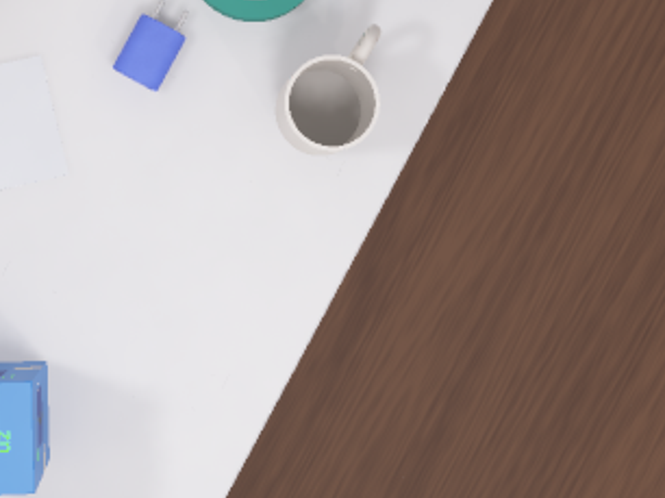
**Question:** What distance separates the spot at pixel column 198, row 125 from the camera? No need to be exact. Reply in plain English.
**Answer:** Along the camera's viewing axis, the spot at pixel column 198, row 125 is 1.5 metres out.

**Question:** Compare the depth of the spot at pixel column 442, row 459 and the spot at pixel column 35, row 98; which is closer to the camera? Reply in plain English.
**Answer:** Of the spot at pixel column 442, row 459 and the spot at pixel column 35, row 98, the camera is closer to the spot at pixel column 35, row 98.

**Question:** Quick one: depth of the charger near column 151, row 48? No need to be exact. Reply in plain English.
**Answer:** The z-distance from the camera to the charger near column 151, row 48 is 1.5 metres.

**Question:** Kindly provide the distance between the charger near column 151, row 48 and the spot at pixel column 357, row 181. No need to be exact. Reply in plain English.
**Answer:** Measured point to point, the charger near column 151, row 48 and the spot at pixel column 357, row 181 are 0.2 metres apart.

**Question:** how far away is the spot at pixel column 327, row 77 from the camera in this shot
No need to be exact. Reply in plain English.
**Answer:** The camera sees the spot at pixel column 327, row 77 at a depth of 1.5 metres.

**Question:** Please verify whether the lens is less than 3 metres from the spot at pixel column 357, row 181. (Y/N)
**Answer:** Y

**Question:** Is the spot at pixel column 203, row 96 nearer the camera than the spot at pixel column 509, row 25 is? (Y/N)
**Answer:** Y

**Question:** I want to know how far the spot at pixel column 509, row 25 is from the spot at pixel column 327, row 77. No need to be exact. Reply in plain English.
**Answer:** The direct distance between the spot at pixel column 509, row 25 and the spot at pixel column 327, row 77 works out to 1.0 metres.

